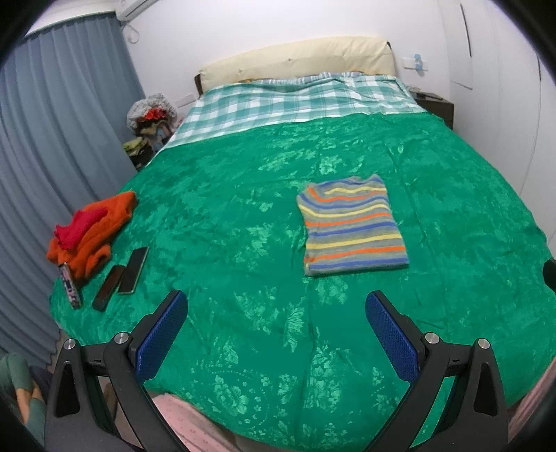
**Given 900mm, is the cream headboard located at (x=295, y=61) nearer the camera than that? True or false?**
False.

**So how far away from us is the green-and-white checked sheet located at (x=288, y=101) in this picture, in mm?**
1124

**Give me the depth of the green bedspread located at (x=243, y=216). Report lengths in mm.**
484

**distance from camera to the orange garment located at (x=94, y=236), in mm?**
491

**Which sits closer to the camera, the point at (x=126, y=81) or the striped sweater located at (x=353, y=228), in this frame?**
striped sweater located at (x=353, y=228)

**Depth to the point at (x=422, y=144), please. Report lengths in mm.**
534

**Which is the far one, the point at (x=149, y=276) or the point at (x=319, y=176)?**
point at (x=319, y=176)

